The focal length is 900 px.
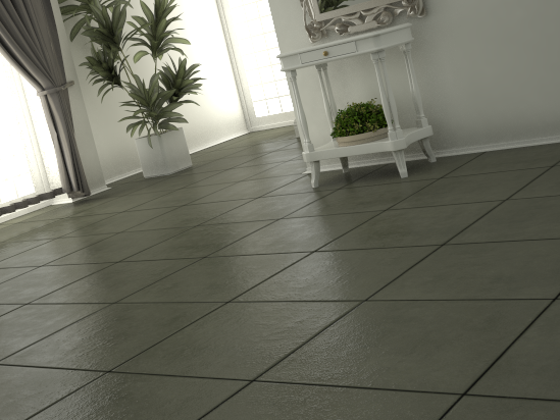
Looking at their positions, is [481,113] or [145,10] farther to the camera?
[145,10]

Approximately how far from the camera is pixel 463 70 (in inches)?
202

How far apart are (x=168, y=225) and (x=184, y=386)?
269 cm

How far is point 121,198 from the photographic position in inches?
270

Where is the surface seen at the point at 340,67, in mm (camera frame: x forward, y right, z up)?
(5567, 371, 881)

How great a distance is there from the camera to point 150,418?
93.4 inches

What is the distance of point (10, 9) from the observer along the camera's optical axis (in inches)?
262

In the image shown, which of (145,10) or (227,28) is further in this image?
(227,28)

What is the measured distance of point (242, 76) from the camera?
9.62 meters

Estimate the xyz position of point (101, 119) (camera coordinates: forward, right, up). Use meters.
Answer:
(8.09, -1.63, 0.82)

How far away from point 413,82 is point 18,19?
10.7 ft

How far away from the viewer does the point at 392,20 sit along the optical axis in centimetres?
528

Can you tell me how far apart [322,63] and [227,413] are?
3055 millimetres

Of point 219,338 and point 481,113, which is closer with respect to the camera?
point 219,338

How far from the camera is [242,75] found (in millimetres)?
9618

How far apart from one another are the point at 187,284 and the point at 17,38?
3764mm

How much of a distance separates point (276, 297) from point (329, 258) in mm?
439

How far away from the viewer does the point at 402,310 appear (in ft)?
9.09

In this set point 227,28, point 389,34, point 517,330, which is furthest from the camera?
point 227,28

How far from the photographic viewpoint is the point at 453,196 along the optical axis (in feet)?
13.8

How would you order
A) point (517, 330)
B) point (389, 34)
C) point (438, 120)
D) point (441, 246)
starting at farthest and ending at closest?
point (438, 120) → point (389, 34) → point (441, 246) → point (517, 330)

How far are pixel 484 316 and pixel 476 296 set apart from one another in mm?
187

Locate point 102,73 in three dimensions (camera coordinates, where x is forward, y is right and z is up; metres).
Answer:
(7.50, -1.50, 1.15)
